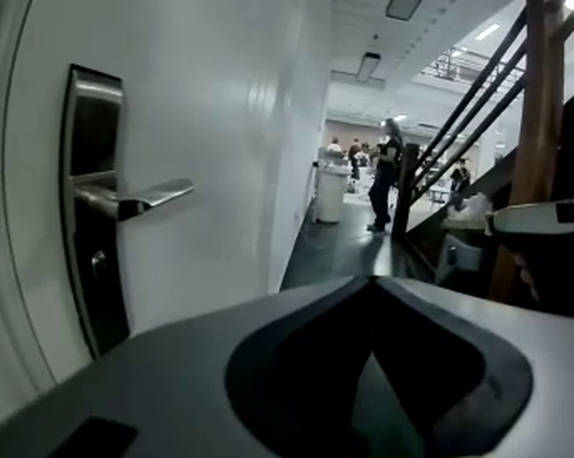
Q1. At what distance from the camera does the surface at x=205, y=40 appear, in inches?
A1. 14.8 inches, roughly.

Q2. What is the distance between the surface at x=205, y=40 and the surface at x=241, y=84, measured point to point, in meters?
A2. Just about 0.216 meters.

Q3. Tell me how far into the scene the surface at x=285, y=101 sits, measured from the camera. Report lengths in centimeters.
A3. Roughly 108.4 centimeters.

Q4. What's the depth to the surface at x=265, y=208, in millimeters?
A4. Depth: 1114 millimeters.

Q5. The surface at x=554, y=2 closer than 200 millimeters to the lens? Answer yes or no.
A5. no

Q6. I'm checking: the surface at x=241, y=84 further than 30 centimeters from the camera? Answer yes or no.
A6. yes

